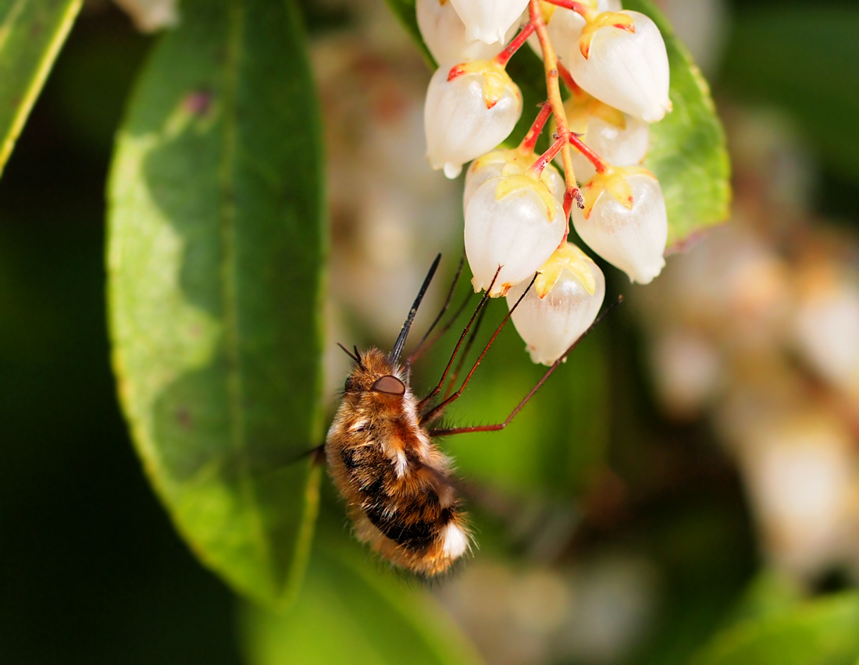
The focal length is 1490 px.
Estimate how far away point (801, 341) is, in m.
0.101
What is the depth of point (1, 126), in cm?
7.3
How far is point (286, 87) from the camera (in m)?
0.082
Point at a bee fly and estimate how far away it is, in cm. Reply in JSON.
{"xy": [404, 450], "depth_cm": 7.5}
